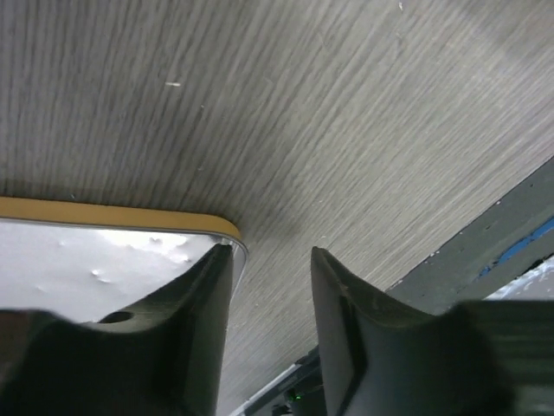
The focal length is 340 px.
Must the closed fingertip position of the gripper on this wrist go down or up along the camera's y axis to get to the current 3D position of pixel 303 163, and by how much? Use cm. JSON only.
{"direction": "up", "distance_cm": 3.6}

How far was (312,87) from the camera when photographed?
0.109m

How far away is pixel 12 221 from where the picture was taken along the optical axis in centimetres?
11.6

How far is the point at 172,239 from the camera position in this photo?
0.462 ft

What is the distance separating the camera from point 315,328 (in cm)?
25.1

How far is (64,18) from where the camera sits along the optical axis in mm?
81

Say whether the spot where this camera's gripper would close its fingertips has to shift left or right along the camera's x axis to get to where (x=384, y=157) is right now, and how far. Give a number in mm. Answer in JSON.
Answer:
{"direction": "right", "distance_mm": 47}

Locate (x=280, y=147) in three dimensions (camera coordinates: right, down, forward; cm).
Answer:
(0.1, -2.2, 12.4)

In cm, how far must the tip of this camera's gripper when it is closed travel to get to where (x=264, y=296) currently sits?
6.1

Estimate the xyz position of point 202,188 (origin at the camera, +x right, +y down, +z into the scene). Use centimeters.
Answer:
(-2.8, -0.8, 12.9)

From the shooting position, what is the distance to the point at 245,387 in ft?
1.052

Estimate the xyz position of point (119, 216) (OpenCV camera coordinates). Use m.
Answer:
(-0.059, 0.002, 0.126)

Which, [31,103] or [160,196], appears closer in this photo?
[31,103]

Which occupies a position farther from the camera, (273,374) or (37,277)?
(273,374)

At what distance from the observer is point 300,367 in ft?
1.029

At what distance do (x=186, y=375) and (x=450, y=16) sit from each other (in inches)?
4.77

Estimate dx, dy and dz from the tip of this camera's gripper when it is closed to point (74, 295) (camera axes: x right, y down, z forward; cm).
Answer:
(-9.2, 2.2, 0.9)

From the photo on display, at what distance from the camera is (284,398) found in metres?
0.345

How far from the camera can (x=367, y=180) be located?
0.146 metres

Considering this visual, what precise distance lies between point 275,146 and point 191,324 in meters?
0.070

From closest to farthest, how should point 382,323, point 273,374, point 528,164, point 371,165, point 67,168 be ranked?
1. point 382,323
2. point 67,168
3. point 371,165
4. point 528,164
5. point 273,374

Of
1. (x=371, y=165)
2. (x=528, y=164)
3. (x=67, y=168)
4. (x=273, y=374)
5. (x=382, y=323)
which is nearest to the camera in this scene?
(x=382, y=323)

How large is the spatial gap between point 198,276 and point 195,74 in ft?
0.196

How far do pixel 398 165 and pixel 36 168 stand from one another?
0.438 feet

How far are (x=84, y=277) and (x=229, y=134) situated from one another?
0.316 feet

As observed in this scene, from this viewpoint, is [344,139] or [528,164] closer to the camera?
[344,139]

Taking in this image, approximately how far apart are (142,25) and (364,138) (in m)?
0.083
